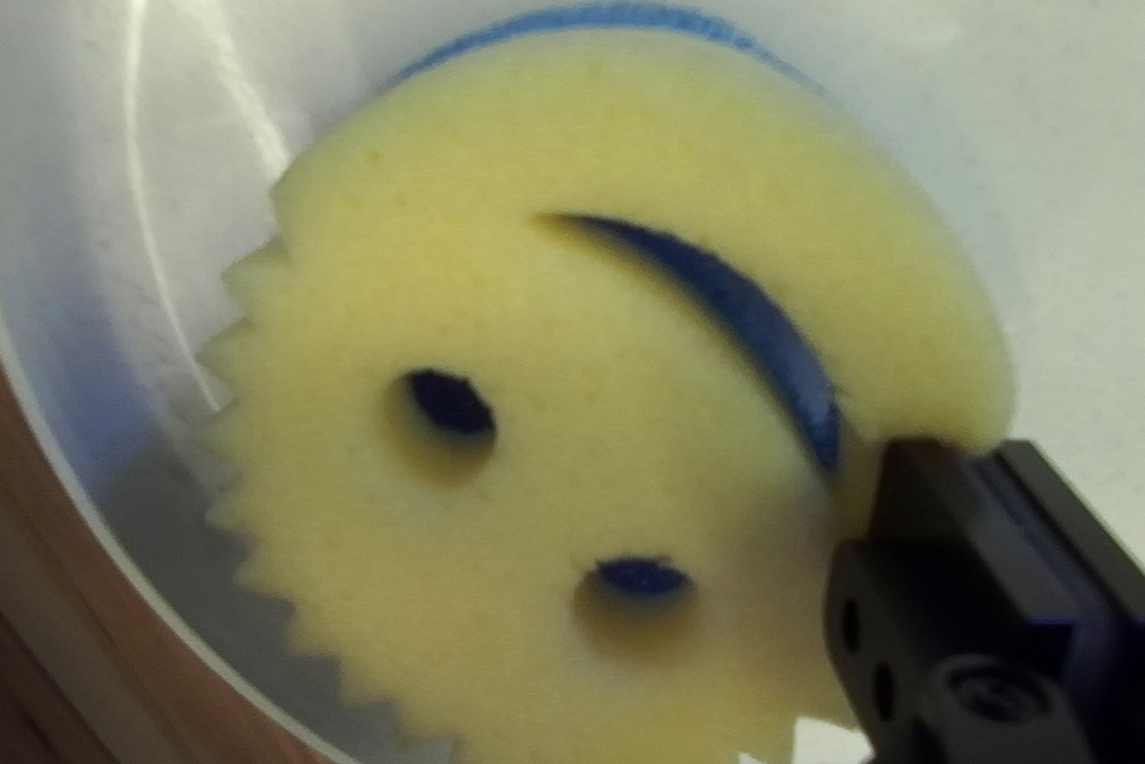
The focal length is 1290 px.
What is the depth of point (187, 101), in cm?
18.0
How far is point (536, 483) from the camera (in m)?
0.160
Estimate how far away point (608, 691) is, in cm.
17.5
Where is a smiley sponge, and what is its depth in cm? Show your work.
Pixel: (541, 499)
Opposite edges: (341, 669), (859, 136)
Span in pixels = sqrt((859 - 341)^2 + (669 - 136)^2) = 743 px
True span ≈ 9.3 cm
Distance from the camera = focal length * true span / span in pixels = 1290 * 9.3 / 743 = 16.1 cm
